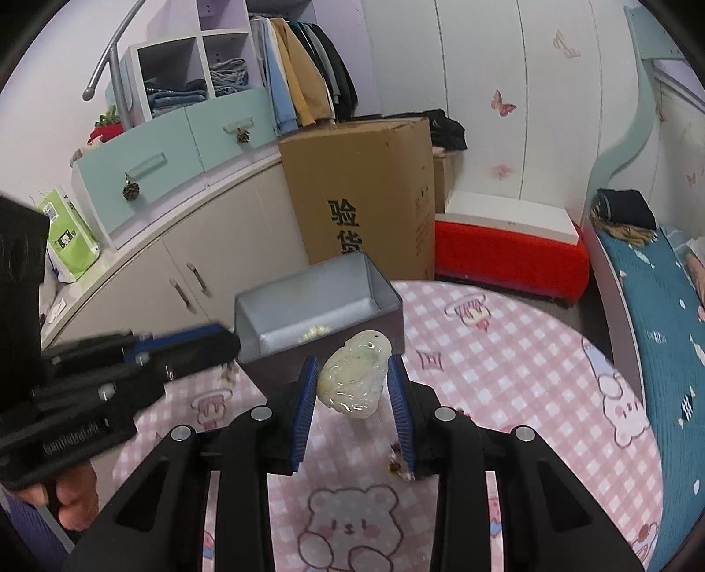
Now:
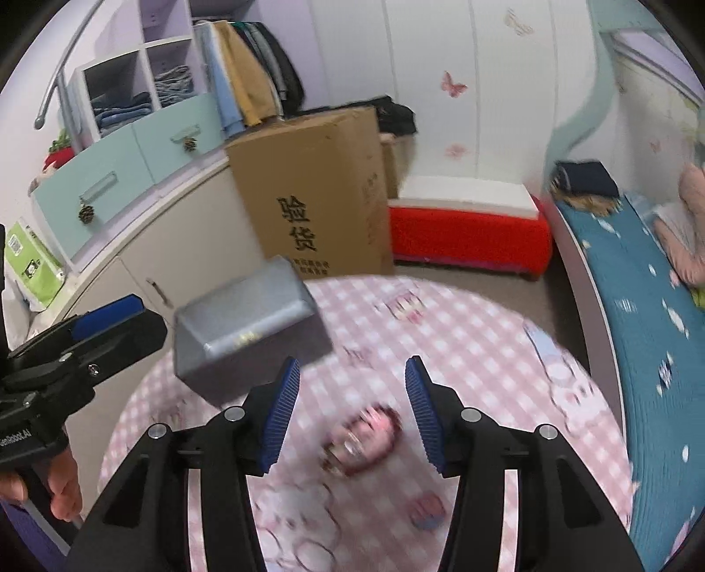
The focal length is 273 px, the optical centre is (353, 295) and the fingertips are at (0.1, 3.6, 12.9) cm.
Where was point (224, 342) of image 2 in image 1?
[284, 334]
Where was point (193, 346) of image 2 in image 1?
[251, 335]
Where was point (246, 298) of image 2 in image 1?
[313, 291]
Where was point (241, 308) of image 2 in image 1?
[307, 300]
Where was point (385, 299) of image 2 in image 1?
[454, 305]
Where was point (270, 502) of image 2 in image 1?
[327, 506]
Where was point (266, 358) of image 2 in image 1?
[331, 353]
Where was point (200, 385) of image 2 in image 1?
[255, 377]
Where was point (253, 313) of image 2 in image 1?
[320, 306]
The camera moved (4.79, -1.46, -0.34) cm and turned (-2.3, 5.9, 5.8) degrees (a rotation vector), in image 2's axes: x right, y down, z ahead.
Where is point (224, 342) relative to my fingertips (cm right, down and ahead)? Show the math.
Match in image 1: (284, 334)
Lens distortion: too large to triangulate
Depth ≈ 21.2 cm
Right of the camera ≈ -11.0 cm
Down from the camera ≈ 4.1 cm
From the fingertips = (right, down, depth) - fingertips = (-11.0, 4.1, 21.2) - (0.1, 3.6, 12.9) = (-11.1, 0.5, 8.3) cm
Would the fingertips close on that exact spot? no
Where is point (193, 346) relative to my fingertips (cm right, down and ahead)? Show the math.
Match in image 1: (251, 335)
Lens distortion: too large to triangulate
Depth ≈ 21.6 cm
Right of the camera ≈ -14.7 cm
Down from the camera ≈ 4.7 cm
From the fingertips = (right, down, depth) - fingertips = (-14.7, 4.7, 21.6) - (0.1, 3.6, 12.9) = (-14.8, 1.1, 8.7) cm
Would the fingertips close on that exact spot? no
